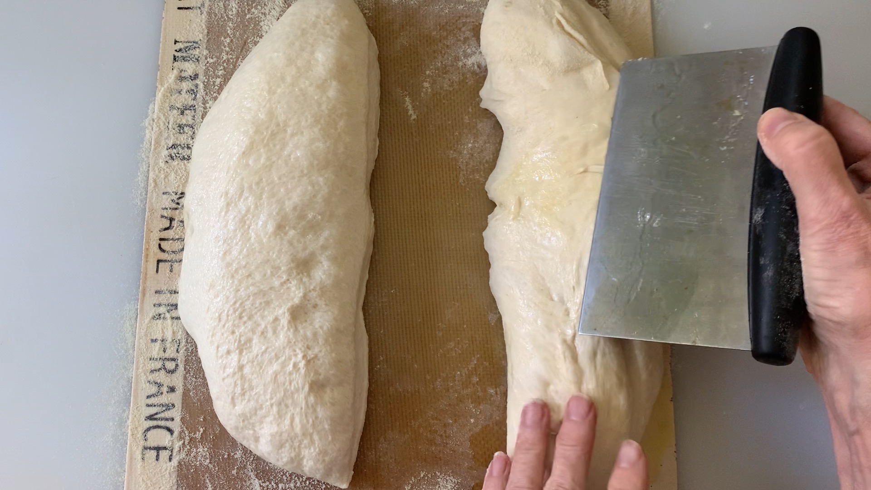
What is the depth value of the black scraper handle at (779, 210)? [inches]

10.9 inches.

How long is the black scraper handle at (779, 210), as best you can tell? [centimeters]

15.0 centimeters.

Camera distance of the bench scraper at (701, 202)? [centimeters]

30.1 centimeters.

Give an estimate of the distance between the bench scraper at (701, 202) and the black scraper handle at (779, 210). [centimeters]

3.5 centimeters.

